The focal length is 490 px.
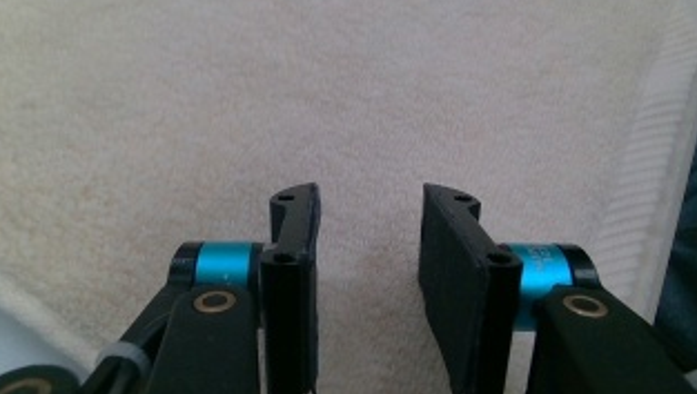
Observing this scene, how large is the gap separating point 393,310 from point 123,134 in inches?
3.58

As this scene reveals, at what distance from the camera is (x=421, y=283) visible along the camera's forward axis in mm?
107

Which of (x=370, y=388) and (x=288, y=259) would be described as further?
(x=370, y=388)

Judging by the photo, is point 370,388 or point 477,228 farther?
point 370,388

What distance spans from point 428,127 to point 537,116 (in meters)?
0.037

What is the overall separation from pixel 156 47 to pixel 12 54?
0.042m

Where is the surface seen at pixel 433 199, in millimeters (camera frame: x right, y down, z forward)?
(17, 0, 97)

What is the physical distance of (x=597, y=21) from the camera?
0.609 ft

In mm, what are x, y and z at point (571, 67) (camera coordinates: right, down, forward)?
(77, -45, 172)

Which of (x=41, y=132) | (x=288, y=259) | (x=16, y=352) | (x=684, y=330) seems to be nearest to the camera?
(x=288, y=259)

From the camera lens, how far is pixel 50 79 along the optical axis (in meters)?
0.143

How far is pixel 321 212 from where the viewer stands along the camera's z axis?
13.0cm

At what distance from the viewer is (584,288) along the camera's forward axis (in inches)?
3.10

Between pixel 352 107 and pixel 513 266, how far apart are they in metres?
0.091

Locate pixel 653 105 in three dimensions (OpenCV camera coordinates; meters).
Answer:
(0.102, -0.031, 0.167)

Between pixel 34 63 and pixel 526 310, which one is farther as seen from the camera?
pixel 34 63

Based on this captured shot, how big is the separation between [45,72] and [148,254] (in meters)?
0.073

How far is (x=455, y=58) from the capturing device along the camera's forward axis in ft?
0.549

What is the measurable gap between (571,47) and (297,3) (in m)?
0.099

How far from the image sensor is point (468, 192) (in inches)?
5.15

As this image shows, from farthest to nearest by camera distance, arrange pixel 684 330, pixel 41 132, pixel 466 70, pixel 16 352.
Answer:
pixel 684 330
pixel 466 70
pixel 41 132
pixel 16 352

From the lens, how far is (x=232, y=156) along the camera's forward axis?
0.138 m

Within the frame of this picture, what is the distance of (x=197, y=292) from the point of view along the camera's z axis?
0.071m
